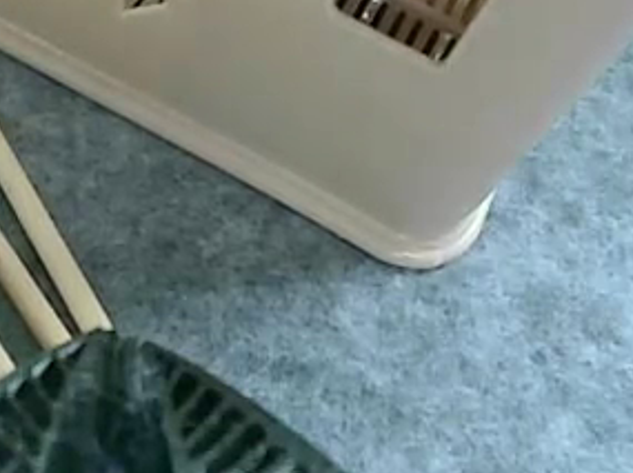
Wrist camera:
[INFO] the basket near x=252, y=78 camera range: 0.197 m
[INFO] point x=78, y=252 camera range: 0.200 m
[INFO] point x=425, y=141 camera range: 0.193 m
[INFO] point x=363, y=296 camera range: 0.216 m
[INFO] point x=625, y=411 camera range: 0.222 m
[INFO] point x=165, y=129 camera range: 0.216 m
